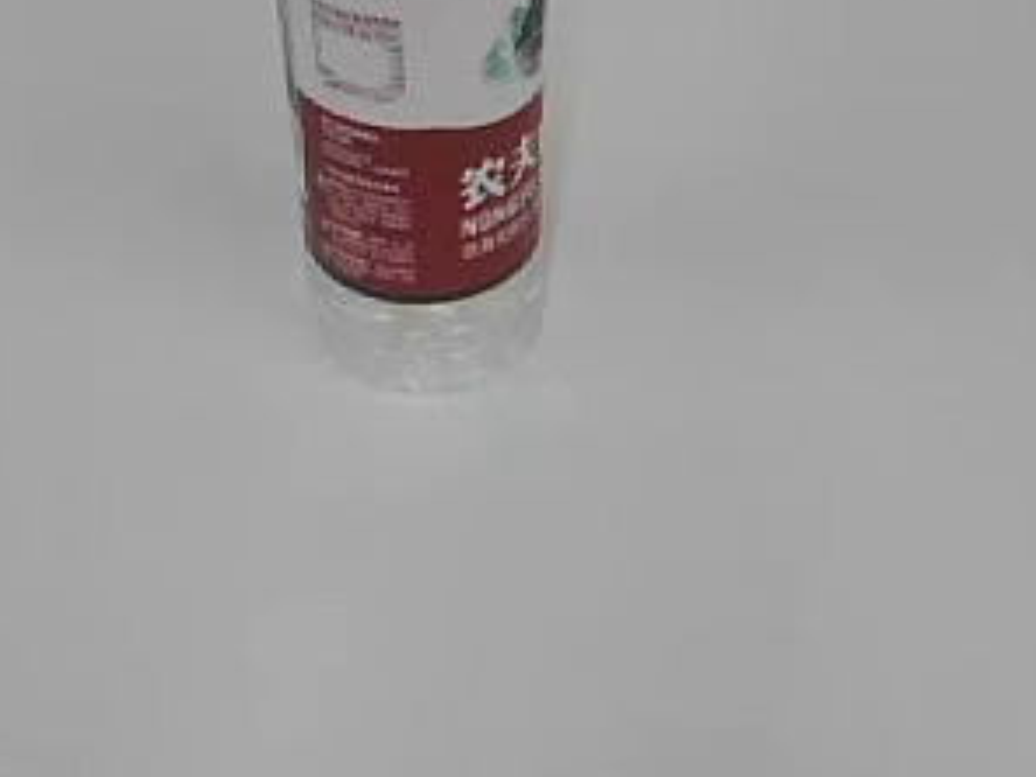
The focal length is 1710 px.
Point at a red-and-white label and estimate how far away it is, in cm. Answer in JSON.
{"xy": [414, 82], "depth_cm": 37.9}
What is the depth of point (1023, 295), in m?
0.492
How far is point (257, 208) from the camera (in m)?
0.504
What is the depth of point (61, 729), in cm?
38.7
